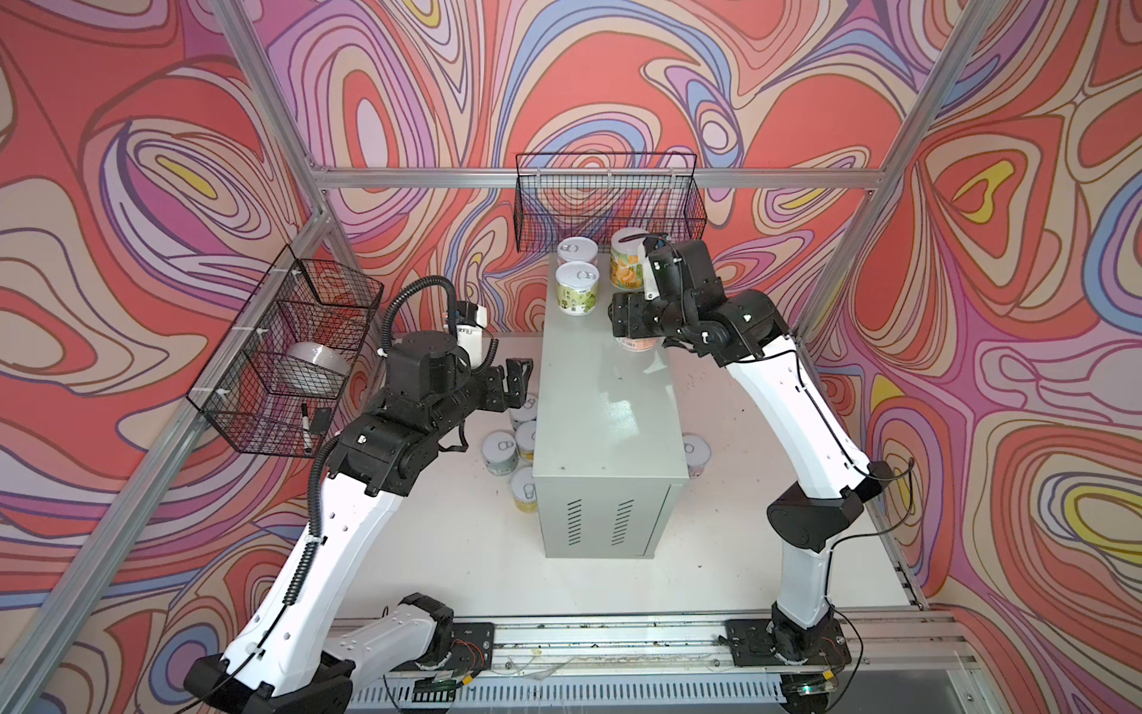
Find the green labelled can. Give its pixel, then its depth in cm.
(577, 281), 75.2 cm
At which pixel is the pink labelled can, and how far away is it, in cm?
(576, 248), 80.7 cm
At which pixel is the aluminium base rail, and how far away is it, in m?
(863, 647), 0.680 m
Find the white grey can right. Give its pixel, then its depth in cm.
(697, 450), 94.6 cm
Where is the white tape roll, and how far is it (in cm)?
(328, 359), 74.4 cm
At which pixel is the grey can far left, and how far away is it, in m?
(520, 413), 0.586 m
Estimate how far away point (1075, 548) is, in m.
0.583
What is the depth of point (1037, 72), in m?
0.638
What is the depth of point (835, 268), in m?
1.103
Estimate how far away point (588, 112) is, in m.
0.858
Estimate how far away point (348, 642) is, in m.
0.500
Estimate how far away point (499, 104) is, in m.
0.844
